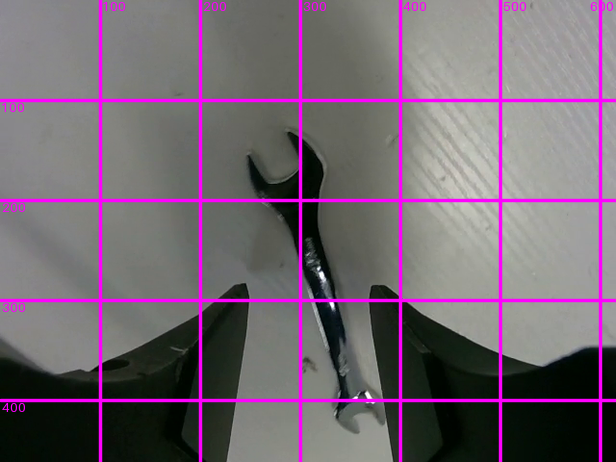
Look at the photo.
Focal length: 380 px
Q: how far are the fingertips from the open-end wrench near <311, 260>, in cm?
1.4 cm
